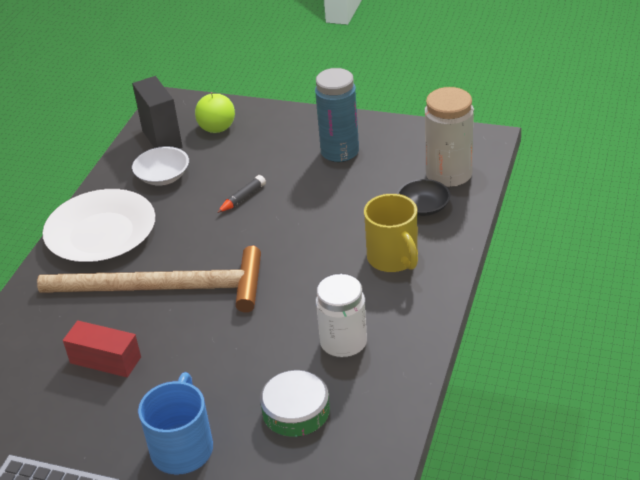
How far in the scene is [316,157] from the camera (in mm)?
1806

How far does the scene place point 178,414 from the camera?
1382mm

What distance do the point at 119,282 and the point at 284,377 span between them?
0.320 m

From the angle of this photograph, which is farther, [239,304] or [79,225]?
[79,225]

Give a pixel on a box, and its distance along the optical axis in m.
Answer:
[157, 113], 1.792 m

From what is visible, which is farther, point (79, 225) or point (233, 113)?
point (233, 113)

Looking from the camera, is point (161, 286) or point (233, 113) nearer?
point (161, 286)

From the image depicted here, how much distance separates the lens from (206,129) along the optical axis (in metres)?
1.858

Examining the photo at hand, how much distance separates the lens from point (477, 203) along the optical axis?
1.687 meters

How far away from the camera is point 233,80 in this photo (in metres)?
3.266

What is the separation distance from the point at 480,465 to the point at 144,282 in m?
0.884

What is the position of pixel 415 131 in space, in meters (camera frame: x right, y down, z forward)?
(0.158, -0.179, 1.840)

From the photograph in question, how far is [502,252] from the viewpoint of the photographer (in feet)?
8.563

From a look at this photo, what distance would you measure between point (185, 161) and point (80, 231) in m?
0.208

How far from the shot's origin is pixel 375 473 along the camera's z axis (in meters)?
1.319

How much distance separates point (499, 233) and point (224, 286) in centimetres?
123.0

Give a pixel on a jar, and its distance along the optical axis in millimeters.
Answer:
[341, 315], 1411 millimeters

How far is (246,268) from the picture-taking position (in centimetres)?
157.3

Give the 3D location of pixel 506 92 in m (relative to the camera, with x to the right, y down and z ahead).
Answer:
(0.522, -0.413, 3.115)
